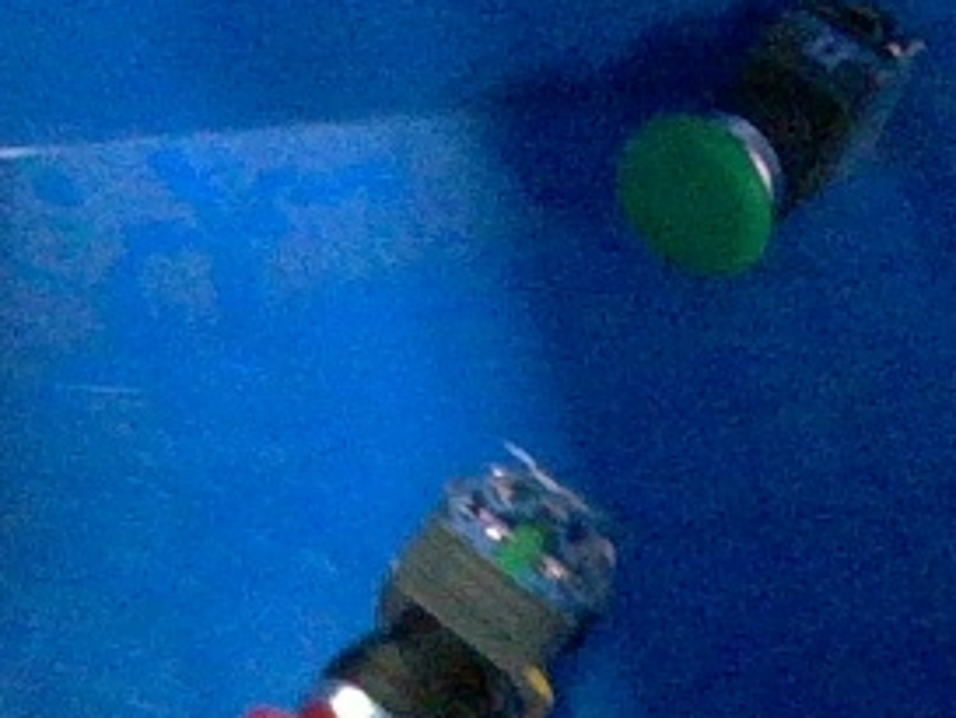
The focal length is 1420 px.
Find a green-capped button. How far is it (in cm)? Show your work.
Location: (705, 194)
Edges: (698, 113), (698, 274)
Size in the image = 274 - 113 = 161 px
True size ≈ 3.3 cm
Depth = focal length · true size / size in the image = 1420 · 3.3 / 161 = 29.1 cm
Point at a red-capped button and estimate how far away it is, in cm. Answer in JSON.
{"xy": [432, 667], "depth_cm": 23.9}
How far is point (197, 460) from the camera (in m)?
0.292
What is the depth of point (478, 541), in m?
0.245
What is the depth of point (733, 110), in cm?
30.9
